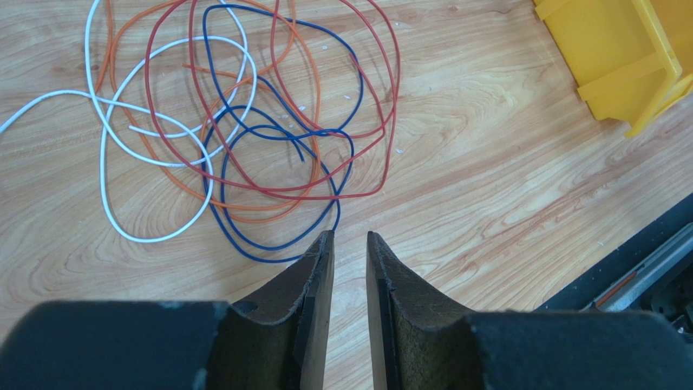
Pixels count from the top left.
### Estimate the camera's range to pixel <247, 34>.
Roughly 0.236 m

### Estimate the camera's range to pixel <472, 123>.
Roughly 0.293 m

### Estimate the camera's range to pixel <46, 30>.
Roughly 0.195 m

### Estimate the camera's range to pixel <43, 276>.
Roughly 0.176 m

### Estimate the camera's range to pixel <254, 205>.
Roughly 0.219 m

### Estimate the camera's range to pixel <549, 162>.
Roughly 0.318 m

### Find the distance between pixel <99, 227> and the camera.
Roughly 0.188 m

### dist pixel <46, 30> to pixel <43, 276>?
Roughly 0.135 m

